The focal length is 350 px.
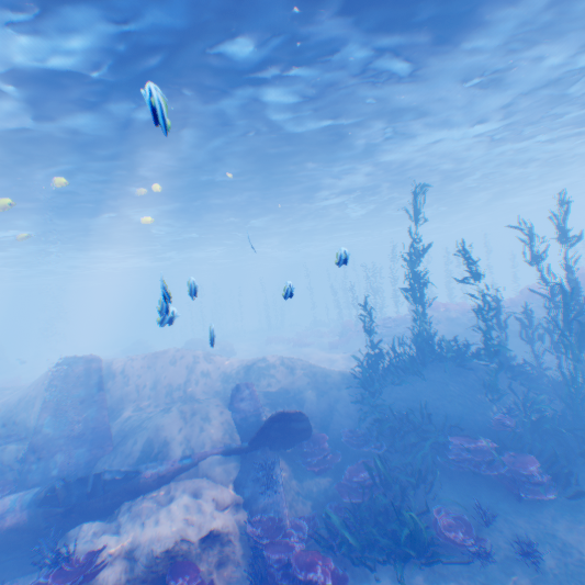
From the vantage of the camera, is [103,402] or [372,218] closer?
[103,402]

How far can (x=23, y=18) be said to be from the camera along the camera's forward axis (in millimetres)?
7884

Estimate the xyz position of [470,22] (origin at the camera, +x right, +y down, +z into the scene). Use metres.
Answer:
(5.30, -8.10, 10.31)

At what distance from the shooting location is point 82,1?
25.2 feet

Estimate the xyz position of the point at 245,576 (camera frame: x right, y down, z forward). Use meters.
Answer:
(-1.08, 6.37, 8.16)

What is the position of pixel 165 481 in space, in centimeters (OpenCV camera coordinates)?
(-359, 527, 1000)

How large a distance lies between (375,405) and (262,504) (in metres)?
4.92

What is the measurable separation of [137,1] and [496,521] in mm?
14945

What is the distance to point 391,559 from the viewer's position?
332 inches

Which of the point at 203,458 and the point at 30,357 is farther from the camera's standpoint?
the point at 30,357

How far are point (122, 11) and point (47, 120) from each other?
630 cm

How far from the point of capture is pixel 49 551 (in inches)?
324

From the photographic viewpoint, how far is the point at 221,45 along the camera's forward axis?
975 centimetres

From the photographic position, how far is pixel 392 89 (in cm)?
1348

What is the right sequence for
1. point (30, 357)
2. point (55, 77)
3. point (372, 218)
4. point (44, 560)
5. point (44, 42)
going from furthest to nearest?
1. point (30, 357)
2. point (372, 218)
3. point (55, 77)
4. point (44, 42)
5. point (44, 560)

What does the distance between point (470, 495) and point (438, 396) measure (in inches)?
119

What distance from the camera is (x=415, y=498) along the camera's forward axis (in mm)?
9813

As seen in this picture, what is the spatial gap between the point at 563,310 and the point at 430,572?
7961mm

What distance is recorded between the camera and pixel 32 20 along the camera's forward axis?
26.2 ft

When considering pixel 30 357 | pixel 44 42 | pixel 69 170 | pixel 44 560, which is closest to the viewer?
pixel 44 560

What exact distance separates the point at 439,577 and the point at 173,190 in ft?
71.3

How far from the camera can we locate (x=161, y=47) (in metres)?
9.49

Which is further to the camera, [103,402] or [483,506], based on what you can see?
[103,402]
